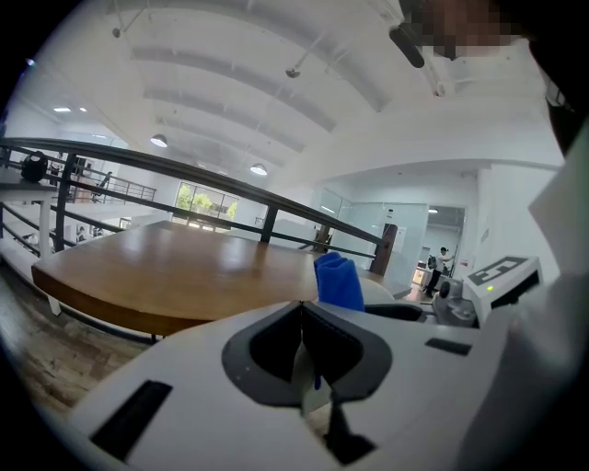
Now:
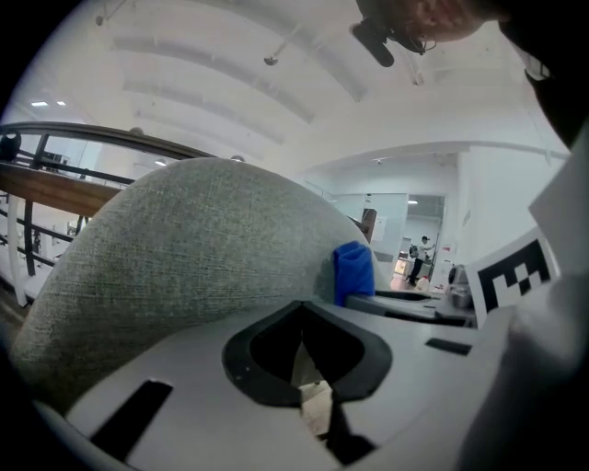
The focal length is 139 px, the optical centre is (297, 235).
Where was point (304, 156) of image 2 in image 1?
[324, 166]
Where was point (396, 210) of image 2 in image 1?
[416, 220]
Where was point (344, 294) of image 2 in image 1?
hidden
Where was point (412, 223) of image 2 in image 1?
[432, 231]
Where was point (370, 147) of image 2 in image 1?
[392, 161]
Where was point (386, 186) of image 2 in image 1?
[407, 195]
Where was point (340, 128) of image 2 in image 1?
[361, 139]
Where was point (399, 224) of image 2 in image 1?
[419, 235]
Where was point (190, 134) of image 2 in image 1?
[212, 142]
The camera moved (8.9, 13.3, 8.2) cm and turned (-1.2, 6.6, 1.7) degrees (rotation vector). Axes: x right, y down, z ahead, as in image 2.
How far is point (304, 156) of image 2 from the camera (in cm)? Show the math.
In image 1: (324, 166)
Lens distortion: small
Corrected for the turn = (324, 166) rotated by (1.2, -6.6, -1.7) degrees = (306, 163)
Disparity in y = 163 − 156 = 7 px, too small to triangulate
Estimated depth ≈ 310.0 cm
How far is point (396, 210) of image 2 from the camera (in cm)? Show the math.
In image 1: (416, 220)
Lens distortion: too large to triangulate
Estimated depth ≈ 306.7 cm
